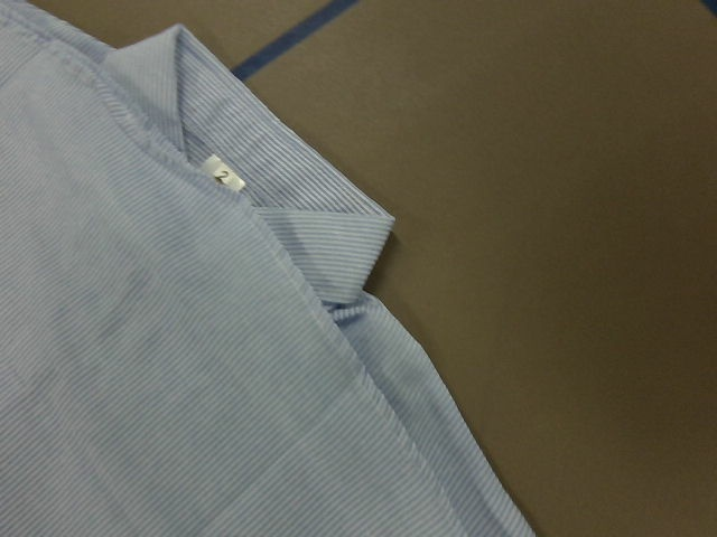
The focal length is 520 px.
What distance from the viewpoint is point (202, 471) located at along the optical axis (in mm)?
238

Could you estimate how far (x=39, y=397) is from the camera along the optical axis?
25.6 centimetres

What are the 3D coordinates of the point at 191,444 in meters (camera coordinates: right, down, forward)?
(-0.078, 0.083, 0.240)

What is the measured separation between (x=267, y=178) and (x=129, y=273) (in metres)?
0.09

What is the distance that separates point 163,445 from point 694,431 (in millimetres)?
241

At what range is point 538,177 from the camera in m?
0.26

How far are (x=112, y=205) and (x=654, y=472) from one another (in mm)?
288

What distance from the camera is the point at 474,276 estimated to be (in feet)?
0.83

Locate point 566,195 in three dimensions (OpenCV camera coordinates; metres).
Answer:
(0.101, -0.035, 0.254)

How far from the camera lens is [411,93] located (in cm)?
27.0

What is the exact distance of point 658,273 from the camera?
0.801 feet

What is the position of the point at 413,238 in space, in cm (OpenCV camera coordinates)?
(2.7, -1.4, 25.8)

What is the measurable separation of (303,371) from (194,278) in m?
0.07

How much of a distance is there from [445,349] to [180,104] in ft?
0.61

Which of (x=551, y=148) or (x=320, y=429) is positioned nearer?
(x=320, y=429)

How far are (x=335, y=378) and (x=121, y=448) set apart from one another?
0.351 feet

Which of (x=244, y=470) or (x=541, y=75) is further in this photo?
(x=541, y=75)

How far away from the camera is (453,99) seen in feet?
0.88

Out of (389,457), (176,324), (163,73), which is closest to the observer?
(389,457)

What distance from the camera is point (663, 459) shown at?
230 mm

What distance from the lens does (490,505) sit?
23.0cm

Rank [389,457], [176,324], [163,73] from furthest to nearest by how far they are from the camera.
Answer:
[163,73], [176,324], [389,457]

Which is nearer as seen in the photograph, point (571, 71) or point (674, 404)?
point (674, 404)
